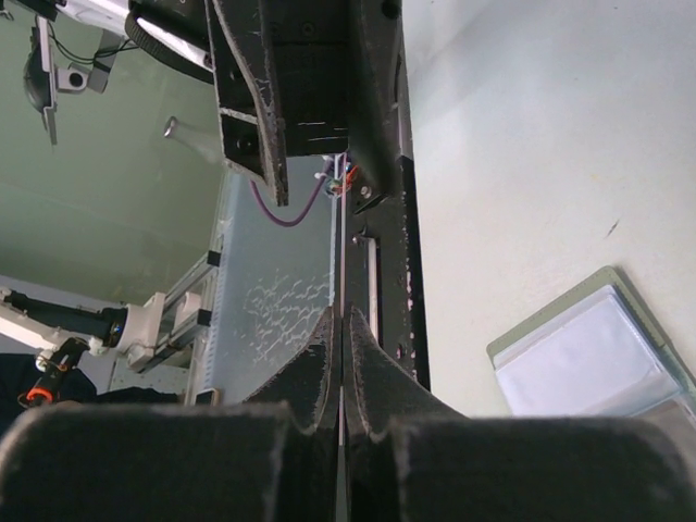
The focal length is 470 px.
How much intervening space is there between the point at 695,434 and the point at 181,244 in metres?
1.774

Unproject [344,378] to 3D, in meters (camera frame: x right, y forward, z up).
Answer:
(-0.001, 0.088, -0.022)

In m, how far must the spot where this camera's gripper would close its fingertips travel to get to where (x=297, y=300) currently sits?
0.457

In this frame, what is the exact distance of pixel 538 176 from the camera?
357 mm

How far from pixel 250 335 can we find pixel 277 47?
532mm

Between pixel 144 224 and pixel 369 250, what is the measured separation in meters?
1.414

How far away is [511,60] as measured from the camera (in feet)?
1.377

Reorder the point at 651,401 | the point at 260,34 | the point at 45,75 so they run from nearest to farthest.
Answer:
1. the point at 260,34
2. the point at 651,401
3. the point at 45,75

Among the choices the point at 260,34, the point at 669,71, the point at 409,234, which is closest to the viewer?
the point at 260,34

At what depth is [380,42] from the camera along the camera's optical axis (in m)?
0.180

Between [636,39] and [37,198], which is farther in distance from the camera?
[37,198]

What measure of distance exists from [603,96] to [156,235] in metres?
1.672

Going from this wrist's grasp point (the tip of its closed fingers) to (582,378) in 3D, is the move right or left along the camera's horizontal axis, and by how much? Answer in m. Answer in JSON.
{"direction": "right", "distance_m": 0.141}

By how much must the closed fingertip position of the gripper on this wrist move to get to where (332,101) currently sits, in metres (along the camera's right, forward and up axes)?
(-0.006, 0.072, 0.092)

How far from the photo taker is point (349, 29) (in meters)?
0.194

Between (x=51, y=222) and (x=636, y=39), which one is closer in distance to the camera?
(x=636, y=39)

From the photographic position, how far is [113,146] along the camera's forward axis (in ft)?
4.642

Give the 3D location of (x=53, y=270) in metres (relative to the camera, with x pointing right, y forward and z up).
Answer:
(-1.162, 1.837, -0.037)

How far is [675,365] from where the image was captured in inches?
9.63

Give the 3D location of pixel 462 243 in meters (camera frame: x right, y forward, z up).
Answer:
(0.098, 0.403, 0.015)

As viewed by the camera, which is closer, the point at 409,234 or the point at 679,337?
the point at 679,337

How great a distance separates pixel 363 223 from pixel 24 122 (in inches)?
49.83

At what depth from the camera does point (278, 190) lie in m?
0.166

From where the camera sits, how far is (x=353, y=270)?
1.704 feet

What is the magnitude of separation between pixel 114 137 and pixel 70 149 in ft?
0.466

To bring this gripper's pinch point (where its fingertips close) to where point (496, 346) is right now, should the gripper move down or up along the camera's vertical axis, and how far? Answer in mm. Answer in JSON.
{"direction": "down", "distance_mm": 45}

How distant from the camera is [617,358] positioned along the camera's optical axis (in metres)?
0.266
